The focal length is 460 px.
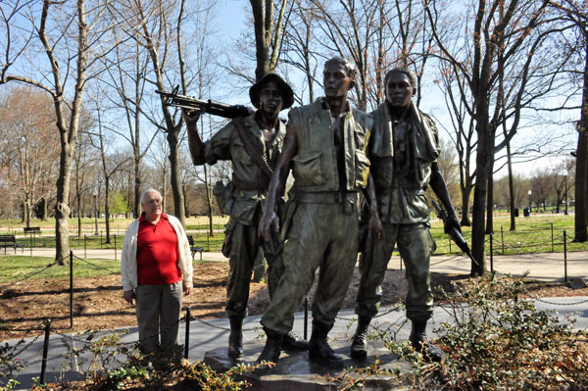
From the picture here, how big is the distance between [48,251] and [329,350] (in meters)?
19.3

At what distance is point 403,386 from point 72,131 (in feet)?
40.2

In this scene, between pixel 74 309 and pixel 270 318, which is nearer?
pixel 270 318

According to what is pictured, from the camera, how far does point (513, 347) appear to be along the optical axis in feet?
13.9

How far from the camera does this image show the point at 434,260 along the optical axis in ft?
48.7

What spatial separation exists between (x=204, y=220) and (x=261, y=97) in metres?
47.4

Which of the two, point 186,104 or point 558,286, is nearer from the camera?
point 186,104

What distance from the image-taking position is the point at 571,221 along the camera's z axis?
2758 cm

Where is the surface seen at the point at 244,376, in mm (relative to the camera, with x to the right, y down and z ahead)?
(-398, 1458, 3668)

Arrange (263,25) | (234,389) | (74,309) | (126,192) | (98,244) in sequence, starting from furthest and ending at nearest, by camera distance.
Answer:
(126,192)
(98,244)
(263,25)
(74,309)
(234,389)

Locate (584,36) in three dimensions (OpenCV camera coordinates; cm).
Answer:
(703, -384, 1103)

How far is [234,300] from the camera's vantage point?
4266 millimetres

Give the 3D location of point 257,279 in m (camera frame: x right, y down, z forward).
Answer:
(-0.85, 1.96, 10.61)

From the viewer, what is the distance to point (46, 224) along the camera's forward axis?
42.2 meters

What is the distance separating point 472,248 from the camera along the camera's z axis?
1030 cm

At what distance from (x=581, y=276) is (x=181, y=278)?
9.45 m

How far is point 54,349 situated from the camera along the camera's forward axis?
18.7 ft

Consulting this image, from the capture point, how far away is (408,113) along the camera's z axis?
13.9 feet

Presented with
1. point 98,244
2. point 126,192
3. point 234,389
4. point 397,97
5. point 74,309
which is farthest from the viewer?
point 126,192

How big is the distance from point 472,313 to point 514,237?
17.6 m

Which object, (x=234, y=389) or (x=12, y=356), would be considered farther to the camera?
(x=12, y=356)

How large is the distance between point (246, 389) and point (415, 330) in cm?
165

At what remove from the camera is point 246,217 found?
409 centimetres
